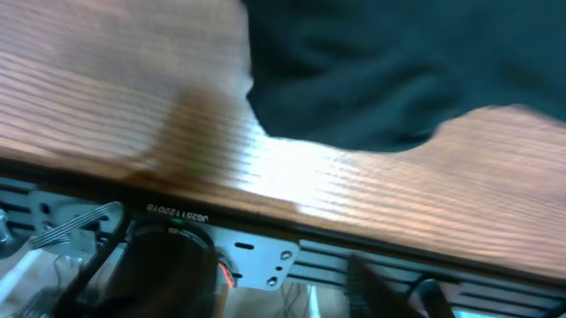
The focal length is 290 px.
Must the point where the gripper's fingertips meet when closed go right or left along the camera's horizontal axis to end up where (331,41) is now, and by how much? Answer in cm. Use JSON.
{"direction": "right", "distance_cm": 2.7}

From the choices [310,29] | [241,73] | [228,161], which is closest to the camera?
[310,29]

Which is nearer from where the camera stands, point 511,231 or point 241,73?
point 241,73

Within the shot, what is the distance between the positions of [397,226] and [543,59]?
0.158 meters

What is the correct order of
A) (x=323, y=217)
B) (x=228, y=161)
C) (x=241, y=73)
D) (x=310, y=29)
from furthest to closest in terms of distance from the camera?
(x=323, y=217) → (x=228, y=161) → (x=241, y=73) → (x=310, y=29)

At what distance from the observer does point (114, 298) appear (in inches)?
6.62

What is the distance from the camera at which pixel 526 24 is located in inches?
6.49

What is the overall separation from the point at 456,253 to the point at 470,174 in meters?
0.099

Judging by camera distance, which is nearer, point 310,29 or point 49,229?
point 310,29

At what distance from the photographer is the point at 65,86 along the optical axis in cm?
18.2

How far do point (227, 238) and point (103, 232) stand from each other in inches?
3.81

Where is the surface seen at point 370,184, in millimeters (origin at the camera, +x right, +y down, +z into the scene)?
(69, 19, 231)

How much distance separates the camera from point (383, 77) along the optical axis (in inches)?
6.78

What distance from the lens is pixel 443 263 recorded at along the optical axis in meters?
0.271

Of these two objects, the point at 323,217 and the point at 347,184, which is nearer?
the point at 347,184

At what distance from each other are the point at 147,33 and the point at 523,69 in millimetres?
231

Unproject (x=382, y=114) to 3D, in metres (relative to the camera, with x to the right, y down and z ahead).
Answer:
(0.061, -0.029, 0.180)

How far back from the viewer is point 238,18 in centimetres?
16.2

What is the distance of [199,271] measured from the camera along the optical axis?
76 millimetres

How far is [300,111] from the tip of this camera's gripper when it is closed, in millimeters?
100

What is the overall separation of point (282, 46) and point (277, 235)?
0.478ft

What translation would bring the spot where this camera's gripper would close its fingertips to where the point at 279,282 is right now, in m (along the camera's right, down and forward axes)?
(-0.003, 0.079, 0.169)

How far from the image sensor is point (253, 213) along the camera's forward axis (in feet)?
0.808

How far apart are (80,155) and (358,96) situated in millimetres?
202

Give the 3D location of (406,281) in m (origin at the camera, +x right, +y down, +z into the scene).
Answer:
(0.118, 0.117, 0.275)

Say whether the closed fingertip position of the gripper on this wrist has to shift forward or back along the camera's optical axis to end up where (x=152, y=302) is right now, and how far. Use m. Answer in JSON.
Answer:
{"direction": "back", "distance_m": 0.036}

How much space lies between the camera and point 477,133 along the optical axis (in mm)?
207
